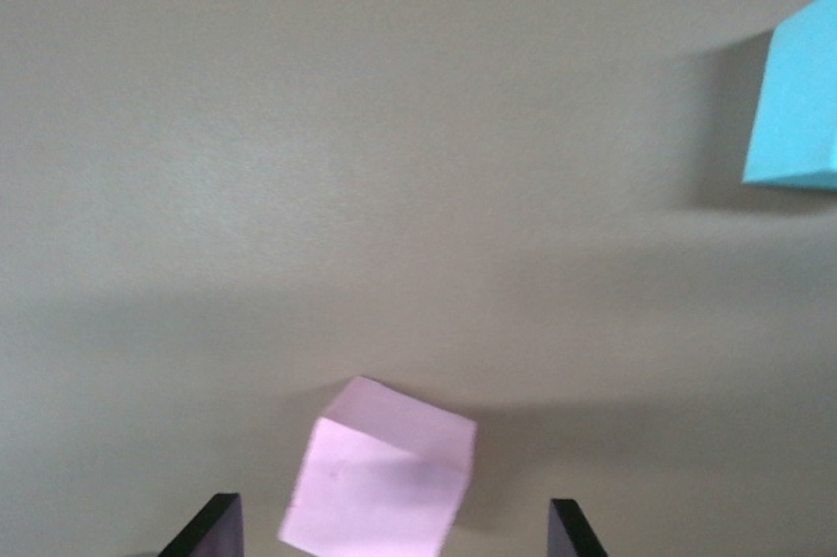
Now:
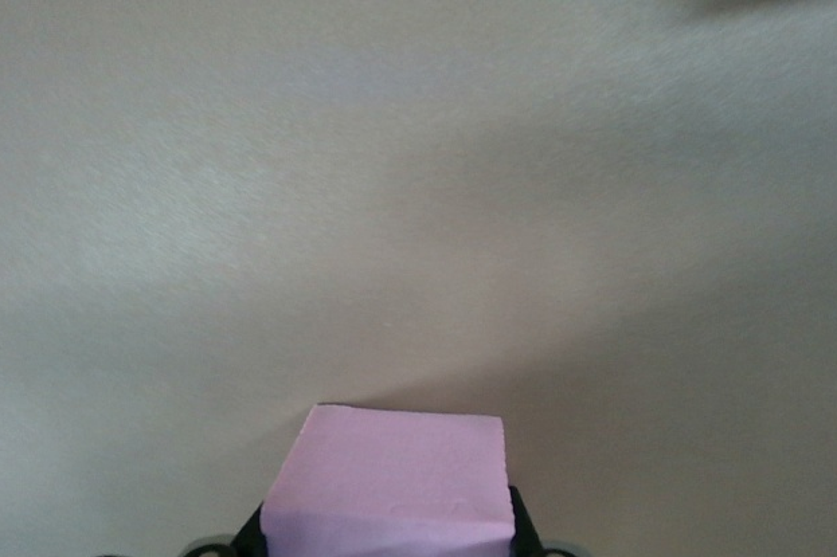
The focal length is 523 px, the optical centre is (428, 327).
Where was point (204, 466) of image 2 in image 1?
[295, 412]
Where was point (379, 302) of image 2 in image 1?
[446, 330]
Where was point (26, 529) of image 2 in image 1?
[156, 426]
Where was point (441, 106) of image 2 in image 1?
[517, 219]
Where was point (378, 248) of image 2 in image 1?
[454, 296]
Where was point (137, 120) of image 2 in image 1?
[325, 180]
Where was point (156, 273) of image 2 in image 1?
[306, 275]
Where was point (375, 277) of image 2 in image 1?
[448, 313]
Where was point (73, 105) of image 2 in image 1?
[288, 162]
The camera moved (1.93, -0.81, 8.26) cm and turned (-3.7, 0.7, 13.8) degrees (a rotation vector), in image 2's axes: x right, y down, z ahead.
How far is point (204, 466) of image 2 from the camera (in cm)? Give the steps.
In image 1: (295, 412)
Lens distortion: small
With the camera's turn undone = (295, 412) rotated by (3.7, -0.7, -13.8) degrees = (310, 408)
Shift in x = 310 - 204 = 106 px
Pixels from centre = 310 - 428 = -118 px
Depth = (focal length * move right - pixels from centre * move ahead) / shift = (523 * 1.93 - (-118) * 8.26) / 106 = (1009.39 - (-974.68)) / 106 = 1984.07 / 106 = 18.7 cm
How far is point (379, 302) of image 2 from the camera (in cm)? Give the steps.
In image 1: (446, 330)
Lens distortion: small
With the camera's turn undone = (446, 330) rotated by (3.7, -0.7, -13.8) degrees = (436, 293)
Shift in x = 436 - 379 = 57 px
Pixels from centre = 436 - 428 = 8 px
Depth = (focal length * move right - pixels from centre * move ahead) / shift = (523 * 1.93 - 8 * 8.26) / 57 = (1009.39 - 66.08) / 57 = 943.31 / 57 = 16.5 cm
